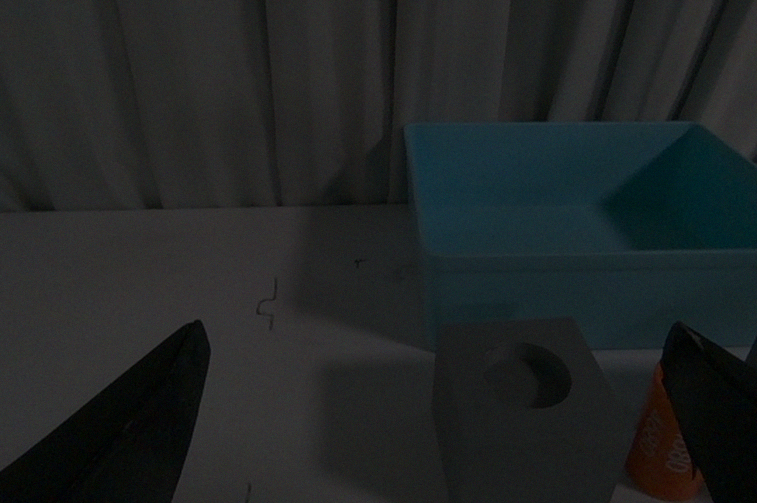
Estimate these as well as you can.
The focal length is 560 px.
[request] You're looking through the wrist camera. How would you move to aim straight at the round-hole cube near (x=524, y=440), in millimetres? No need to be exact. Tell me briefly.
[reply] Translate 69 mm to the right and 175 mm down.
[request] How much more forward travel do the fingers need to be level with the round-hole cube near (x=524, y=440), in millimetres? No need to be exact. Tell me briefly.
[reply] The round-hole cube near (x=524, y=440) is 110 mm ahead.
